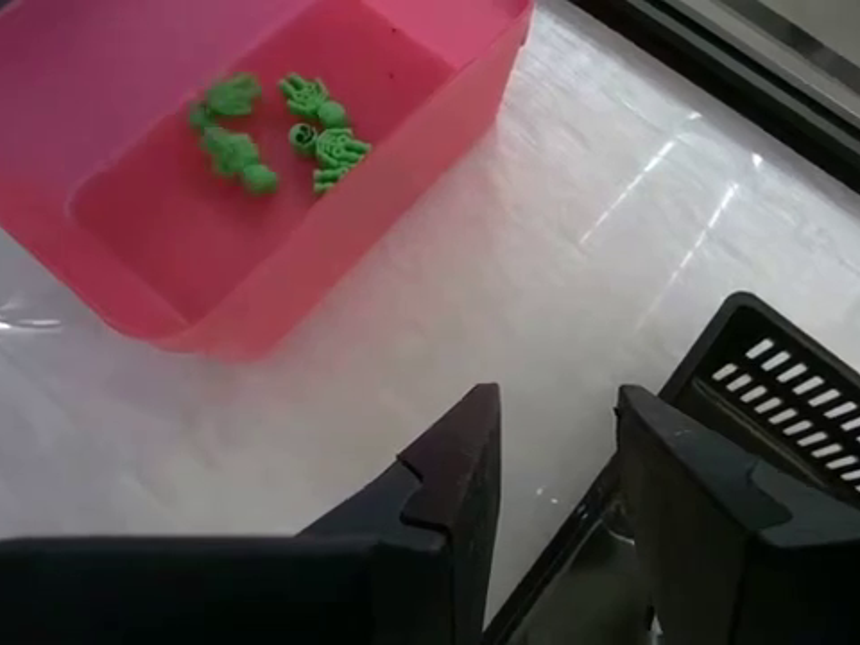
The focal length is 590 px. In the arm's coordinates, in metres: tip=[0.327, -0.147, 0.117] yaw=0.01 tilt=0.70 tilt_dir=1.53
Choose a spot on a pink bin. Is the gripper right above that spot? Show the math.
Pink bin: pixel (199, 262)
Spot straight below the gripper: (529, 470)
Gap right in the picture ~ -0.134 m
Gap up in the picture ~ 0.080 m
Picture right, in the arm's axes = (cos(yaw), sin(yaw)) = (cos(0.01), sin(0.01)) = (1.000, 0.010)
Picture up, in the arm's axes = (-sin(yaw), cos(yaw)) = (-0.010, 1.000)
Move = gap right * picture right + gap up * picture up = -0.134 * (1.000, 0.010) + 0.080 * (-0.010, 1.000) = (-0.135, 0.079) m
Target = tip + move = (0.327, -0.147) + (-0.135, 0.079) = (0.192, -0.068) m
Distance to move = sqrt((-0.135)**2 + 0.079**2) = 0.156 m
Lined up (within 0.02 m)? 0.156 >= 0.02, so no
